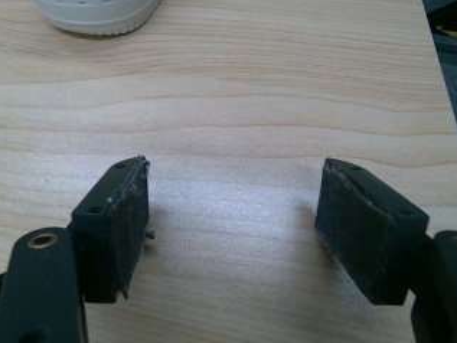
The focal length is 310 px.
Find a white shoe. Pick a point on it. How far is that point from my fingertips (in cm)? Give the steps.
Where the fingertips would meet: at (233, 188), depth: about 11.2 cm
White shoe: at (91, 15), depth: about 13.8 cm
Ahead = object depth - fingertip depth = 13.8 - 11.2 = 2.6 cm
Right of the fingertips: about -6.1 cm
Down from the fingertips: about -7.5 cm
Straight-line distance = sqrt(ahead^2 + right^2 + down^2) = sqrt(2.6^2 + (-6.1)^2 + (-7.5)^2) = 10.0 cm
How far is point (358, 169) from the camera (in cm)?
8.4
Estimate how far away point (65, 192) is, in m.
0.112
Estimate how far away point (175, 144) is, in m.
0.122
